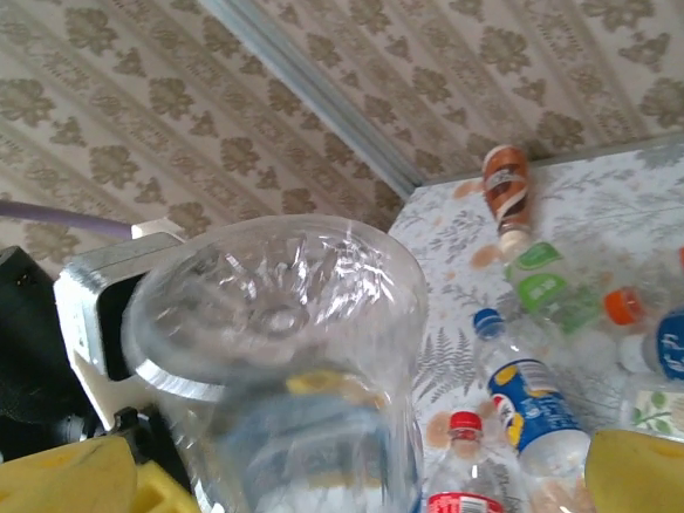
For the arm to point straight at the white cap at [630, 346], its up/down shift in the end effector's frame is 0.124 meters down.
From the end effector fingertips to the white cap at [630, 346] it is 0.337 meters.
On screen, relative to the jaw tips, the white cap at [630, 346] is higher.
